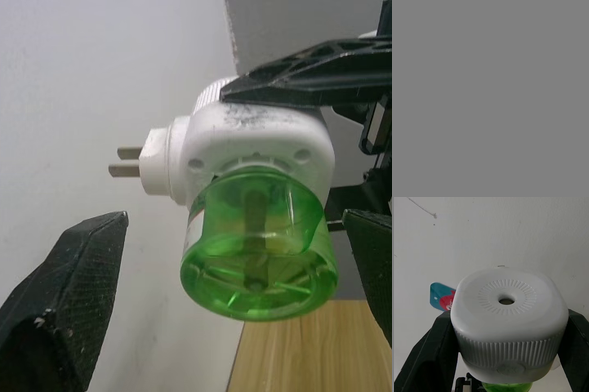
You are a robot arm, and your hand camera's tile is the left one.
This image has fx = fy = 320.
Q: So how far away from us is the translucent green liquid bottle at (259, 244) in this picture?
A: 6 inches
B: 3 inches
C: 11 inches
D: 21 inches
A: B: 3 inches
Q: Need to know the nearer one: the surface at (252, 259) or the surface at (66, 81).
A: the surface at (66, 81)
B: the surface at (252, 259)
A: B: the surface at (252, 259)
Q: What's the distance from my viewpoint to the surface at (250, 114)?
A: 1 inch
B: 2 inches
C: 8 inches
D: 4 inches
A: D: 4 inches
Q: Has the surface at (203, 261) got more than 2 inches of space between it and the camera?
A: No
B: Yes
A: B: Yes
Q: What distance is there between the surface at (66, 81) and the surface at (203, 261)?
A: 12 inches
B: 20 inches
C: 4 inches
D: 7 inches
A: D: 7 inches
